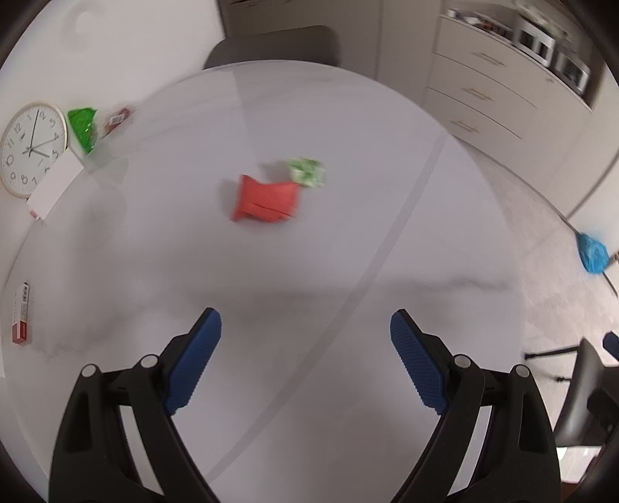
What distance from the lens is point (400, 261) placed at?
0.23 metres

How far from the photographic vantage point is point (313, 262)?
0.771ft

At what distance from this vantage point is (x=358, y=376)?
18.3 centimetres

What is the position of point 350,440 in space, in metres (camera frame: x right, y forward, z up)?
(0.039, 0.156, -0.163)

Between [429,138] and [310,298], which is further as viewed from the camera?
[429,138]

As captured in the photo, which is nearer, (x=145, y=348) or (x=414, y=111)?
(x=145, y=348)

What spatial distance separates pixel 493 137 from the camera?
3.829ft

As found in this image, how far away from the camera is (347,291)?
8.63 inches

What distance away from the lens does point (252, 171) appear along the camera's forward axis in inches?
11.78

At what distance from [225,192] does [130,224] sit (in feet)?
0.51

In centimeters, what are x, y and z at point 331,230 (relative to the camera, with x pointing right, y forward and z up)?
(2.8, 25.0, 2.2)

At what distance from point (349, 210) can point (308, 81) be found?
0.38 m

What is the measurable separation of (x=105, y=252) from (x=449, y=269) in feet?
1.47

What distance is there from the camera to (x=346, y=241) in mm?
244

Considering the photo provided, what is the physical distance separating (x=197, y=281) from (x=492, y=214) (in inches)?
15.02

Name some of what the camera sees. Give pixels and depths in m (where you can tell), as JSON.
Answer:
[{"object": "grey chair", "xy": [273, 45]}, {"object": "white card", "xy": [56, 188]}, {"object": "white table", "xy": [348, 136], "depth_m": 0.324}, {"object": "round clock", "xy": [33, 149]}, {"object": "red wrapper", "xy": [266, 199], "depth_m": 0.244}, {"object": "small red-white box", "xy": [21, 319]}]

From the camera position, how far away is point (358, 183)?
279 mm

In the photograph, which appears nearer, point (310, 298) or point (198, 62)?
point (310, 298)
